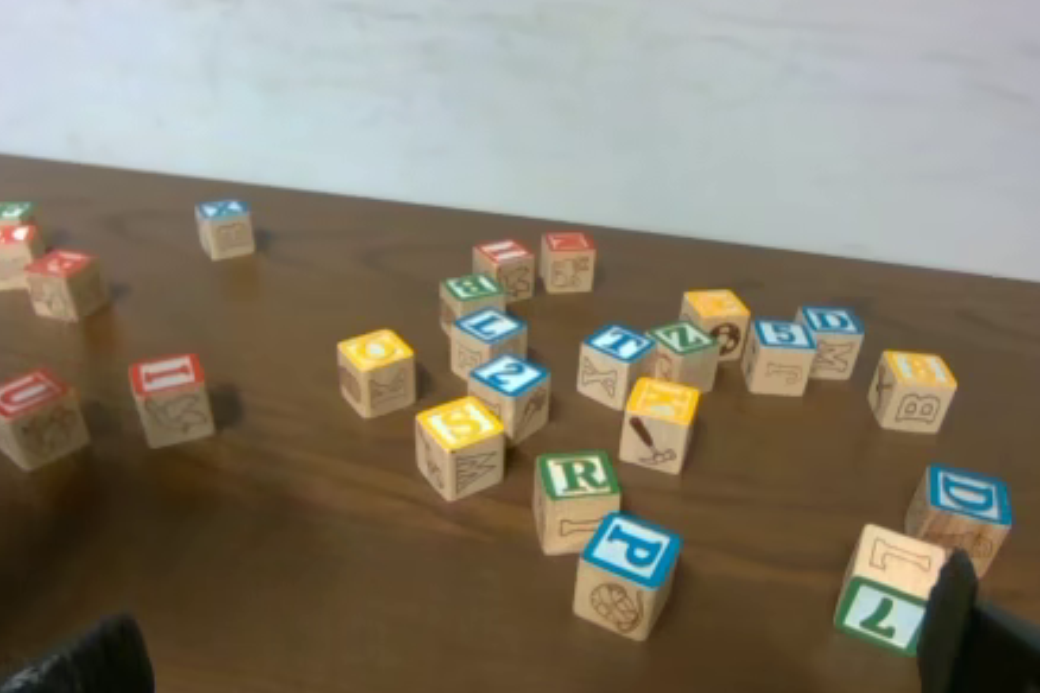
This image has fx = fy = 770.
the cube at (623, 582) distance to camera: 10.7 in
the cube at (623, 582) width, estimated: 1.3 in
